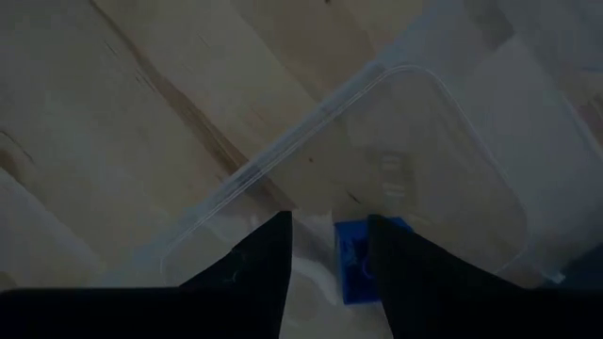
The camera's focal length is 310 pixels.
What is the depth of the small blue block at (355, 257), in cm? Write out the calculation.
Actual size ≈ 3.8 cm
Opposite edges: (351, 221), (361, 303)
Apparent size = √((361 − 351)² + (303 − 221)²) = 83 px
Depth = focal length × actual size / apparent size = 310 × 3.8 / 83 = 14.2 cm
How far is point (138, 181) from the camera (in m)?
0.15
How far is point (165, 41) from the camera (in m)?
0.14
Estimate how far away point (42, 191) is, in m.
0.15
